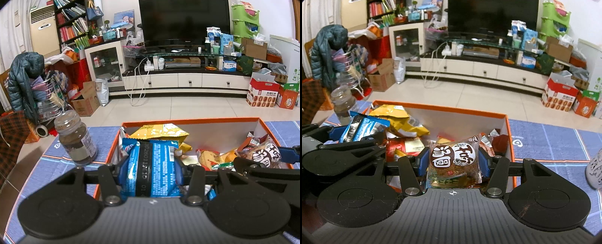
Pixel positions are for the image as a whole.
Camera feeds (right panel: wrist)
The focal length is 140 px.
The blue patterned tabletop seen at 555,143 is how far from the camera? ~1.0 ft
What's the distance between the blue patterned tabletop seen at 555,143 and the spot at pixel 439,63? ~4.2 ft
how far the spot at pixel 408,51 from the spot at pixel 498,39 ~3.5 ft
For this image, determine the depth of the spot at pixel 408,51. ~5.0 ft
Is the gap between the camera and the spot at pixel 498,39 smaller than 9.6 ft? yep
Could you tell me how far apart the spot at pixel 426,60 and the spot at pixel 389,32 really are? ~2.1 ft
